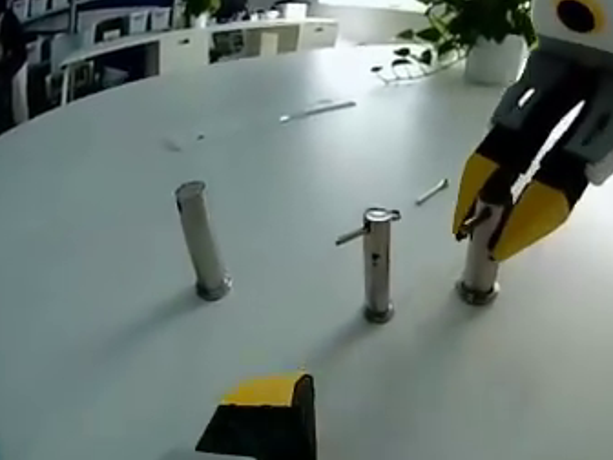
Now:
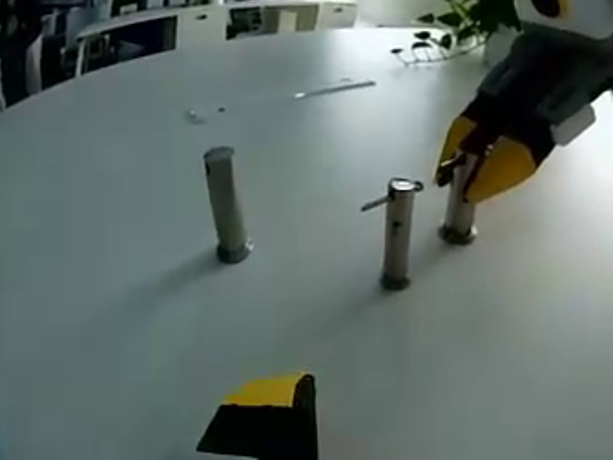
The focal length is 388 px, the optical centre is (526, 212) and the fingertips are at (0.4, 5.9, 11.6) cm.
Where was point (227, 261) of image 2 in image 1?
[206, 298]
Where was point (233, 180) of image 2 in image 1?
[206, 216]
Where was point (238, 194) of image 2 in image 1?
[212, 230]
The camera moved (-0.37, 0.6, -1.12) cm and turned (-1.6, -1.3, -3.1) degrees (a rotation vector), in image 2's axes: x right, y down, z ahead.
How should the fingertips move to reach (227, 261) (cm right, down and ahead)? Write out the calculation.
In image 1: (206, 298)
Lens distortion: too large to triangulate
Depth ~ 17.8 cm
Right of the camera ~ -17.8 cm
Down from the camera ~ 2.9 cm
Offset = (right, down, depth) - fingertips = (-17.8, 2.9, 17.8) - (0.4, 5.9, 11.6) = (-18.2, -3.0, 6.2) cm
Is that point where the fingertips would close? no
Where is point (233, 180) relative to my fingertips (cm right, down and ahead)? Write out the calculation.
In image 1: (206, 216)
Lens distortion: too large to triangulate
Depth ~ 16.4 cm
Right of the camera ~ -15.8 cm
Down from the camera ~ -1.7 cm
Offset = (right, down, depth) - fingertips = (-15.8, -1.7, 16.4) - (0.4, 5.9, 11.6) = (-16.2, -7.6, 4.8) cm
Is that point where the fingertips would close? no
